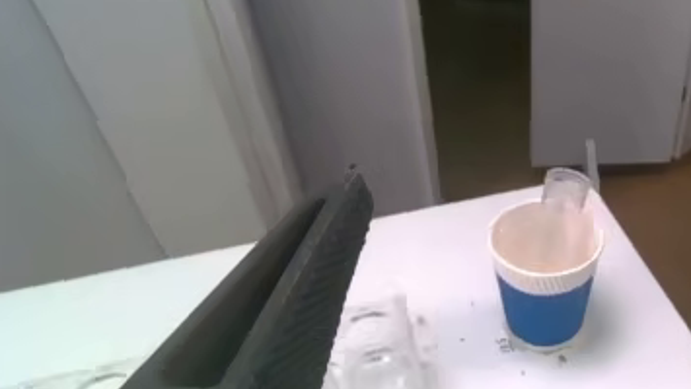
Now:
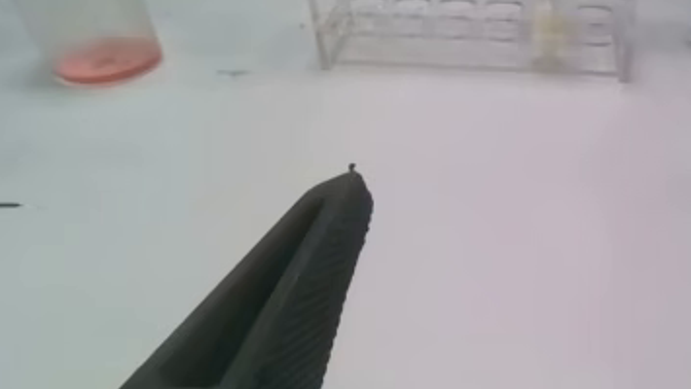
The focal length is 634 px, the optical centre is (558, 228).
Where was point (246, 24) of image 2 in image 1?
out of view
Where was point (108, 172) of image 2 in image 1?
out of view
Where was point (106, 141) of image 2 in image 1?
out of view
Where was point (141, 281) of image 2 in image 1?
out of view
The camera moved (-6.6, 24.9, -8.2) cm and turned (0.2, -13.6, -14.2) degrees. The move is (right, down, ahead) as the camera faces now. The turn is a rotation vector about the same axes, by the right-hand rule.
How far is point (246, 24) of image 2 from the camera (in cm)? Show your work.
In image 1: out of view, so can't triangulate
Depth by eye ≈ 53.0 cm
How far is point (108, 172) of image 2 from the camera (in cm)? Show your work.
In image 1: out of view, so can't triangulate
Depth by eye ≈ 37.6 cm
